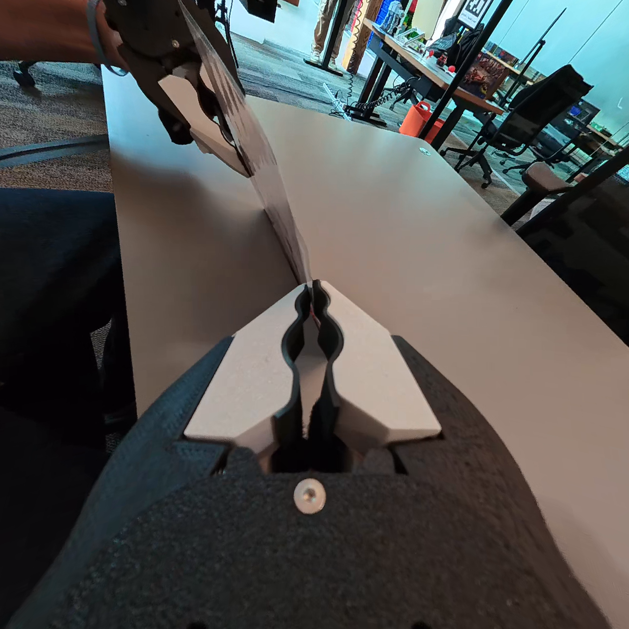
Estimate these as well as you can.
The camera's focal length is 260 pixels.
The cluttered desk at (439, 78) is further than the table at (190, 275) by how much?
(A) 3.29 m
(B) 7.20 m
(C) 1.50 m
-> C
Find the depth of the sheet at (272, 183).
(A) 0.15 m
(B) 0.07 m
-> A
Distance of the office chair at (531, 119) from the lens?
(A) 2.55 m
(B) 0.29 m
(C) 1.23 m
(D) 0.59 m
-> A
